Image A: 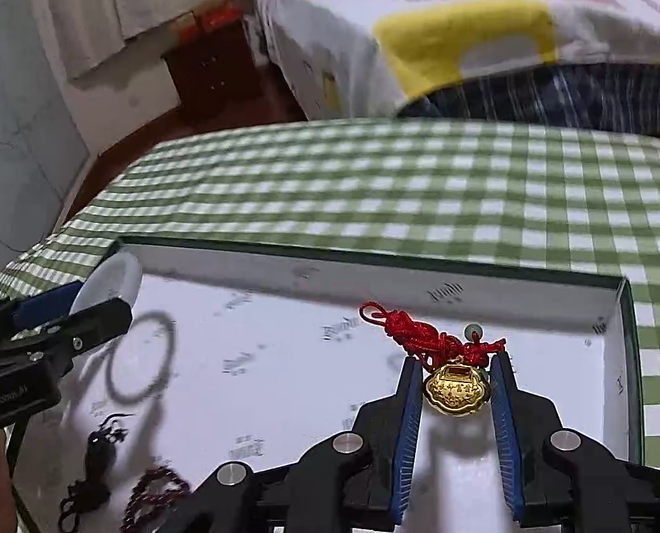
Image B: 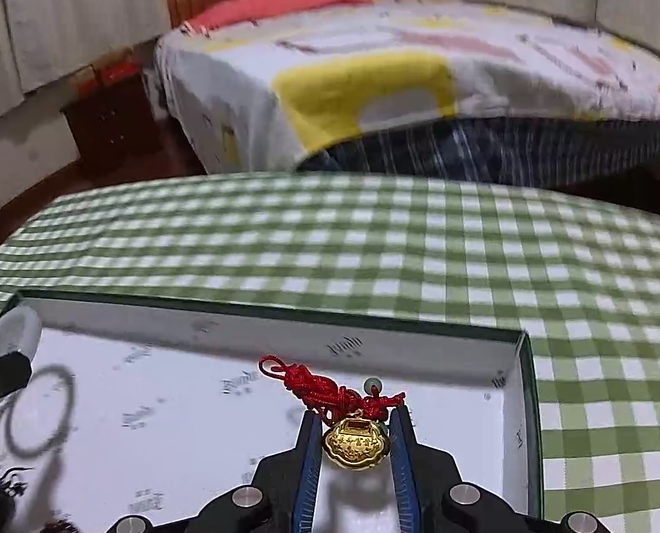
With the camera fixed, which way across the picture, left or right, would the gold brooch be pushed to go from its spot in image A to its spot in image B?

left

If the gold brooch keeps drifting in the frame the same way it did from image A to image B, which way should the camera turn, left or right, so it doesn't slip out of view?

left

